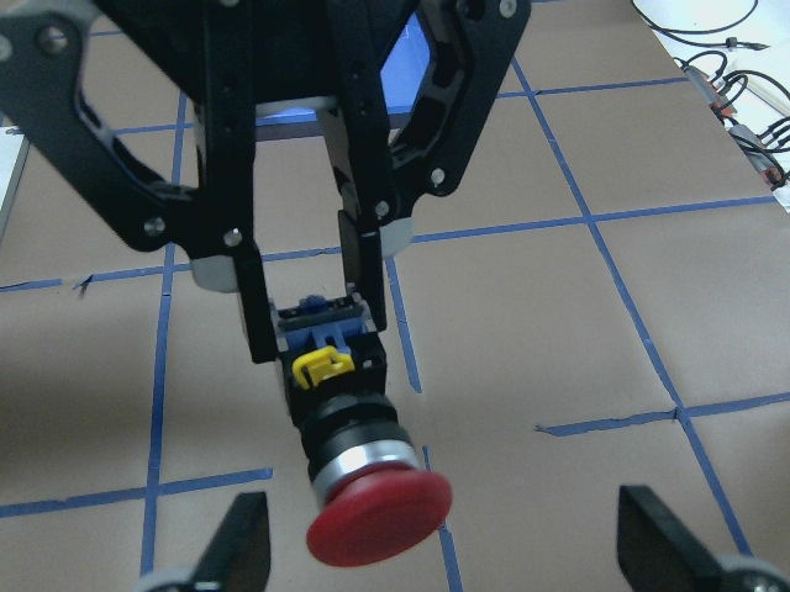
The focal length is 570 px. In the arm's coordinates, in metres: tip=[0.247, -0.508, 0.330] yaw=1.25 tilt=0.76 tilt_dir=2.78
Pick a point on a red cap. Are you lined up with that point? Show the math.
Red cap: at (377, 529)
Going straight down, the gripper lands at: (438, 509)
Error right in the image ≈ -0.017 m
Error up in the image ≈ -0.005 m
Image right, in the arm's axes = (cos(yaw), sin(yaw)) = (cos(1.25), sin(1.25)) = (0.315, 0.949)
Image up, in the arm's axes = (-sin(yaw), cos(yaw)) = (-0.949, 0.315)
Move = error right × image right + error up × image up = -0.017 × (0.315, 0.949) + (-0.005) × (-0.949, 0.315) = (-0.001, -0.018) m
Goal = tip + move = (0.247, -0.508) + (-0.001, -0.018) = (0.246, -0.526) m
Distance to move = √((-0.001)² + (-0.018)²) = 0.018 m
Lined up (within 0.02 m)? 0.018 < 0.02, so yes
